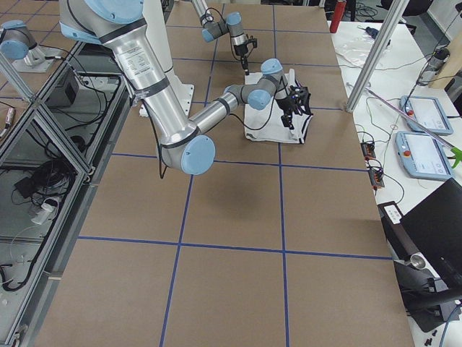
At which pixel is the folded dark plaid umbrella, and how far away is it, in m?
(369, 30), 2.081 m
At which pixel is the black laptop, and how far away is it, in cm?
(424, 242), 92.9 cm
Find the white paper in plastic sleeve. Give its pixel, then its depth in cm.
(354, 47), 197.7 cm
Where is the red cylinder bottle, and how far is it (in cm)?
(339, 11), 198.7 cm
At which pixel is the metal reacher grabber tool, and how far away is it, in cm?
(455, 152), 131.8 cm
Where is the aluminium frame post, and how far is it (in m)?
(395, 12), 1.016 m
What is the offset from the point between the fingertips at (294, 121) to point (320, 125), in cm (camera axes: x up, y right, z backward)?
0.8, 17.6, -16.7
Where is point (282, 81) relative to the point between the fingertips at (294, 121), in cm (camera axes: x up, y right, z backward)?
11.7, -9.5, 19.8
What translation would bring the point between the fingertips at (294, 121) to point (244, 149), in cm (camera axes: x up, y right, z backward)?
-12.4, -22.9, -6.9
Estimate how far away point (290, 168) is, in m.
1.229
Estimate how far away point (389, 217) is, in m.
1.127
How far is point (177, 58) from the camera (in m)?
1.727
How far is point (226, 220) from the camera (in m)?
1.078
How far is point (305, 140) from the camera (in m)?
1.318
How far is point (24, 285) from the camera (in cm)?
161.7
